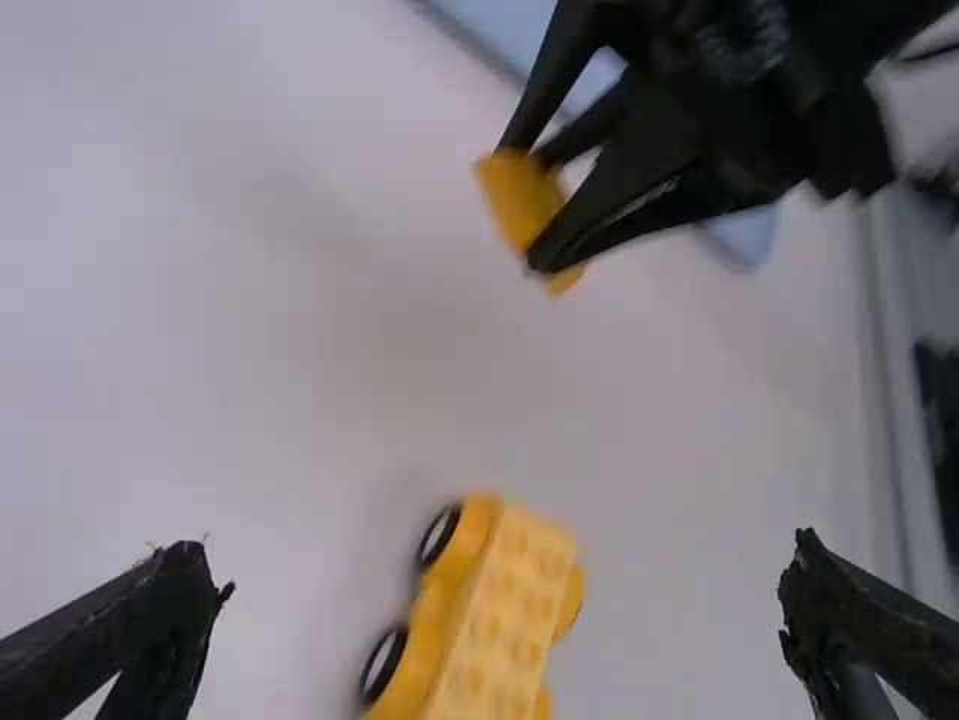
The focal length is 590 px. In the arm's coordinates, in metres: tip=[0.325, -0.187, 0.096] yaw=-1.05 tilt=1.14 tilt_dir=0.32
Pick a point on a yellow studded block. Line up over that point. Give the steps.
Yellow studded block: at (525, 194)
Spot straight below the gripper: (334, 690)
Gap right in the picture ≈ 0.020 m
Gap up in the picture ≈ 0.131 m
Picture right, in the arm's axes = (cos(yaw), sin(yaw)) = (cos(-1.05), sin(-1.05)) = (0.498, -0.867)
Picture up, in the arm's axes = (-sin(yaw), cos(yaw)) = (0.867, 0.498)
Move = gap right * picture right + gap up * picture up = 0.020 * (0.498, -0.867) + 0.131 * (0.867, 0.498) = (0.124, 0.048) m
New position = tip + move = (0.325, -0.187) + (0.124, 0.048) = (0.449, -0.139) m
Length of the move = sqrt(0.124^2 + 0.048^2) = 0.133 m
Lined up before moving (within 0.02 m)? 0.133 >= 0.02, so no
